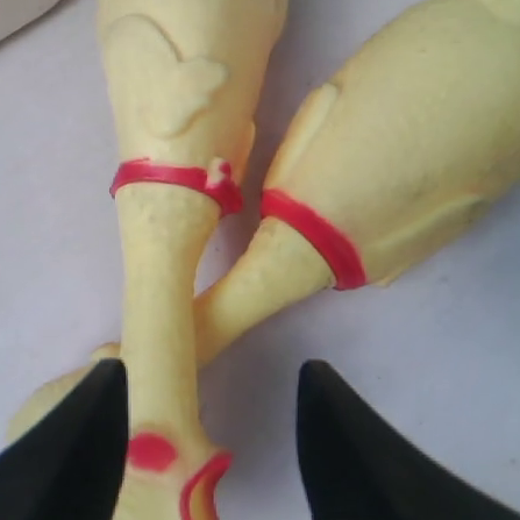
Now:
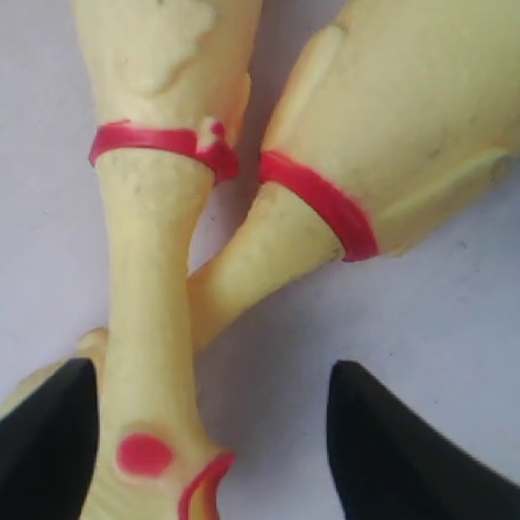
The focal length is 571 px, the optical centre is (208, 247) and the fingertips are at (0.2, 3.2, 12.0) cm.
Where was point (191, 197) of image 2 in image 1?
[200, 226]
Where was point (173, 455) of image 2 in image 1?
[177, 453]
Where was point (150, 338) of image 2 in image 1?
[158, 349]
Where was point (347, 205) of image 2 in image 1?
[338, 238]
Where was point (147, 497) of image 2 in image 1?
[152, 489]
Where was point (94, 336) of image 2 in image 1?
[105, 350]
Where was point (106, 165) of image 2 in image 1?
[125, 196]
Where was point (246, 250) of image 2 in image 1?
[246, 276]
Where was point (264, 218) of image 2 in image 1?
[264, 248]
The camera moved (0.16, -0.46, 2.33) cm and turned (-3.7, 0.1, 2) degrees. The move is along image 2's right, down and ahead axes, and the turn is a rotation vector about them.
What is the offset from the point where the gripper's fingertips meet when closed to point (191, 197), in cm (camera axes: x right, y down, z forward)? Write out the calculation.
Same point in image 1: (200, 226)
Lens distortion: small
Corrected for the turn = (200, 226) rotated by (3.7, -0.1, -2) degrees = (198, 189)
Parallax in y = 189 - 197 = -8 px, too small to triangulate
Depth ≈ 18.2 cm
Right of the camera = (x - centre x) * depth / focal length = (191 - 208) * 18.2 / 571 = -0.5 cm
Down from the camera = (y - centre y) * depth / focal length = (197 - 247) * 18.2 / 571 = -1.6 cm
Offset = (right, down, depth) - fingertips = (-0.5, -1.6, 18.2) - (0.2, 3.2, 12.0) = (-0.7, -4.8, 6.2) cm
Would the fingertips close on that exact spot? no
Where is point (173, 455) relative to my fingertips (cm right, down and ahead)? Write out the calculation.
Same point in image 1: (177, 453)
Lens distortion: small
Corrected for the turn = (177, 453) rotated by (3.7, -0.1, -2) degrees = (183, 413)
Parallax in y = 413 - 455 = -42 px
Pixels from centre = 413 - 247 = 166 px
Depth = (focal length * move down - pixels from centre * move ahead) / parallax = (571 * (-0.46) - 166 * 2.33) / (-42) = (-262.66 - 386.78) / (-42) = -649.44 / (-42) = 15.5 cm
Right of the camera = (x - centre x) * depth / focal length = (173 - 208) * 15.5 / 571 = -1.0 cm
Down from the camera = (y - centre y) * depth / focal length = (455 - 247) * 15.5 / 571 = 5.6 cm
Offset = (right, down, depth) - fingertips = (-1.0, 5.6, 15.5) - (0.2, 3.2, 12.0) = (-1.2, 2.4, 3.5) cm
Would the fingertips close on that exact spot? no
